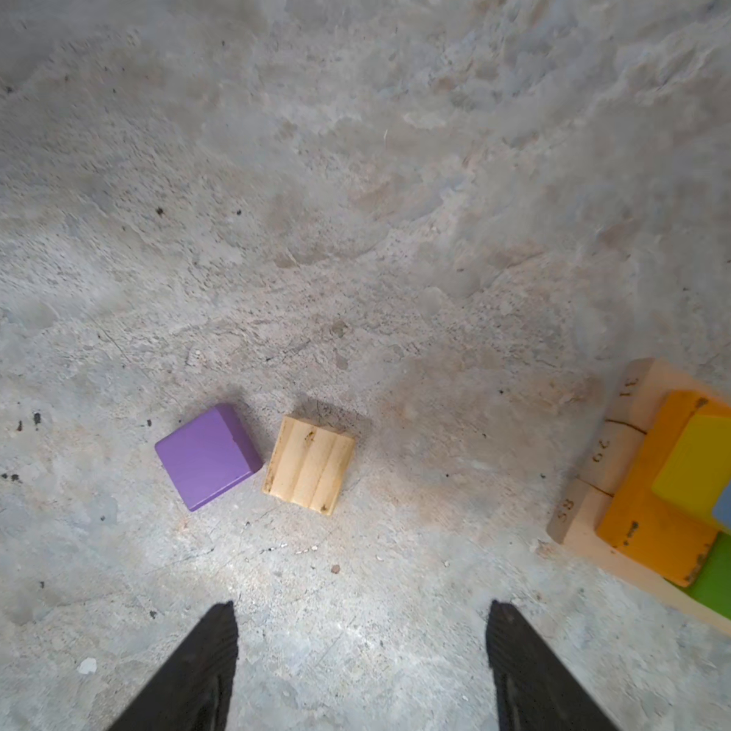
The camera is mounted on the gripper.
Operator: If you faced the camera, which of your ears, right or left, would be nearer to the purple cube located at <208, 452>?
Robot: Right.
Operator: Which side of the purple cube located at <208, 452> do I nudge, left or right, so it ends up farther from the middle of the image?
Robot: Right.
